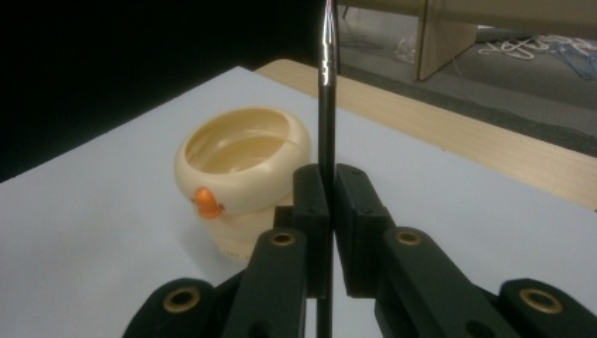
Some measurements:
Q1. How far does the camera sit from pixel column 401, row 100 (inches)? Leave out the unit.
A1. 17.7

Q2. For this image, determine the depth of pixel column 438, row 20. Use inches. Leave out the unit.
A2. 62.9

Q3. Along the viewing direction, how far away is pixel column 149, row 102 (inches)? Leave out the unit.
A3. 22.1

Q4. Is pixel column 114, row 203 further away from the camera than pixel column 142, row 295? Write 1 for yes and 0 for no.
A4. 1

